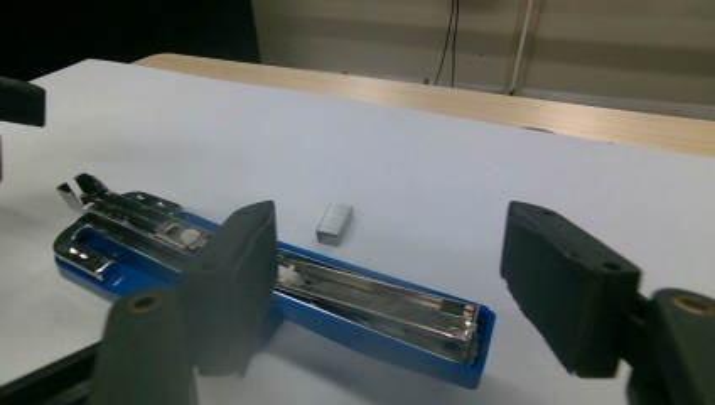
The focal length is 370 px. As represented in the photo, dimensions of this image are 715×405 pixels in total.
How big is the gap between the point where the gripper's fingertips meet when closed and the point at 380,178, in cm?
12.5

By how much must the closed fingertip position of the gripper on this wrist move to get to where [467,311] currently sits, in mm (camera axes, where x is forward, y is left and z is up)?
(1, -26, -27)

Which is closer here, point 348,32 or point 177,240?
point 177,240

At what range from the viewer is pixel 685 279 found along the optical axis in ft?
0.53

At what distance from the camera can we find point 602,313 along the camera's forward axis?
0.07 meters

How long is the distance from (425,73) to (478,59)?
18.8 centimetres

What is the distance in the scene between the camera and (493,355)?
14.3cm

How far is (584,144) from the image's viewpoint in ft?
0.82

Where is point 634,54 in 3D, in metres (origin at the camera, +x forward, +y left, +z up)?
(1.119, -0.856, 0.453)

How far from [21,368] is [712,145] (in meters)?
0.44

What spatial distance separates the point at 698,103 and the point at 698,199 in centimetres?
132.0

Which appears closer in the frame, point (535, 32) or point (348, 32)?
point (535, 32)

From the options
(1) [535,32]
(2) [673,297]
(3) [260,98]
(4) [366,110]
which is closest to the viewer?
(2) [673,297]

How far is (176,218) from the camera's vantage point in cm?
17.1

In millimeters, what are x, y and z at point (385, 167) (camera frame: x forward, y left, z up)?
(244, -19, 23)

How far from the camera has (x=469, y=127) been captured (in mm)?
277

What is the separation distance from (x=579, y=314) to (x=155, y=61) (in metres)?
0.60

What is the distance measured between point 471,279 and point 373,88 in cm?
27.9

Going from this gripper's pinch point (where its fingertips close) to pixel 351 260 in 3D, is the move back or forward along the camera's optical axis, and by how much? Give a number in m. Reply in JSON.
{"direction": "forward", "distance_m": 0.073}

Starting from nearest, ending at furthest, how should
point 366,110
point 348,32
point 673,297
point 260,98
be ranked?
point 673,297 < point 366,110 < point 260,98 < point 348,32

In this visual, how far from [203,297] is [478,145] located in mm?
229

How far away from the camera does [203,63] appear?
495 millimetres

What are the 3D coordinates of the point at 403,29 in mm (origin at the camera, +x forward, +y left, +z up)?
(1296, -167, 611)

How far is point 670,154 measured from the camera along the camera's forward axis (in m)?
0.23

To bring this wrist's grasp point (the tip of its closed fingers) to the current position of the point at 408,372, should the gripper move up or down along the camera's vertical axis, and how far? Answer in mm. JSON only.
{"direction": "down", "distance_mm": 58}

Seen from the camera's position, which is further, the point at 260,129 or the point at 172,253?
the point at 260,129

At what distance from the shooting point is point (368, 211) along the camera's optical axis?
21.2 centimetres
